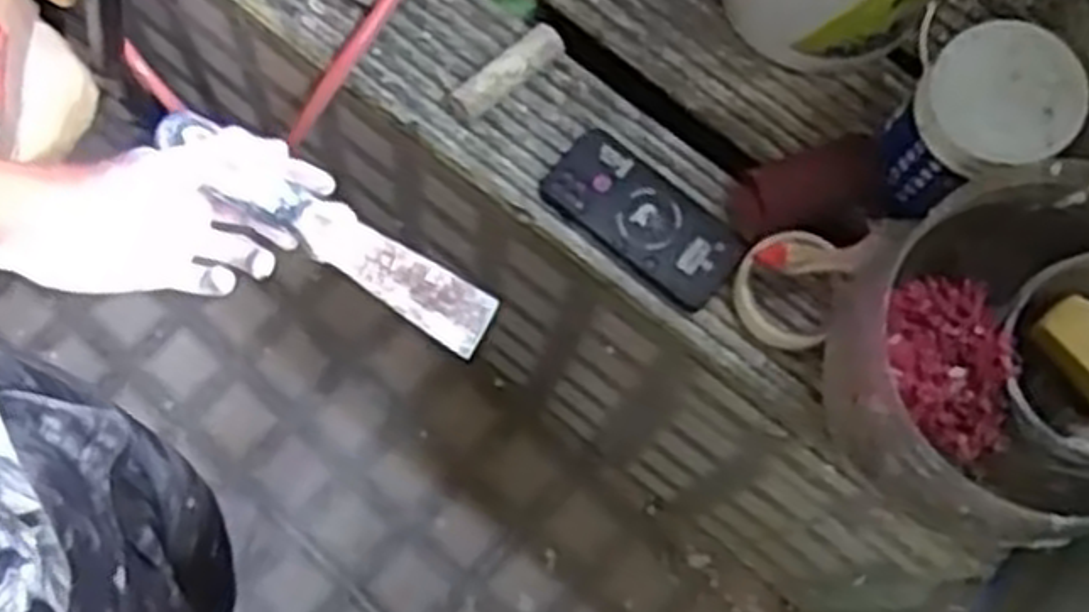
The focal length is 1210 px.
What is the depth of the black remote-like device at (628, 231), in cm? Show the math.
Opposite edges: (561, 156), (725, 284)
True size across the view ≈ 17.3 cm
Apparent size = √((725 - 561)² + (284 - 156)²) = 208 px
Depth = focal length × true size / apparent size = 1210 × 17.3 / 208 = 100.6 cm
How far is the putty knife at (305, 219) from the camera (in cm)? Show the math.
Opposite edges: (156, 128), (486, 333)
True size across the view ≈ 20.2 cm
Apparent size = √((486 - 156)² + (333 - 128)²) = 388 px
Depth = focal length × true size / apparent size = 1210 × 20.2 / 388 = 63.0 cm
